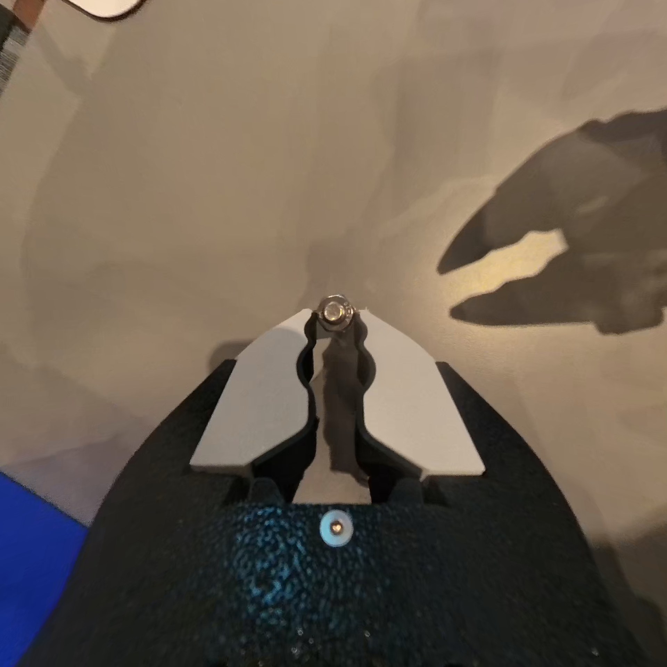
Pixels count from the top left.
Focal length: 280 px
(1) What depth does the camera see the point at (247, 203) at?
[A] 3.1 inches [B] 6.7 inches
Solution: B
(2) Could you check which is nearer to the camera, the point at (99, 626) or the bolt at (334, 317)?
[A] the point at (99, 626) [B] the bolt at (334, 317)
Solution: A
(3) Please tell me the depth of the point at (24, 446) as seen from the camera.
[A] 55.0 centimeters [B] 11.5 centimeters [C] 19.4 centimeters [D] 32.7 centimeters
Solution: C
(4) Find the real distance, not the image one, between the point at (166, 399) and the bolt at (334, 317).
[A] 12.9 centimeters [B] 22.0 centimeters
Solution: A
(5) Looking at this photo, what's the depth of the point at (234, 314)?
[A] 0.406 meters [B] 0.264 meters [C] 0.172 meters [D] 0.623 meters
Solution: C
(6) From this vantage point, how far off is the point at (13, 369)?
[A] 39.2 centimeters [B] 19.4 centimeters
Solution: B
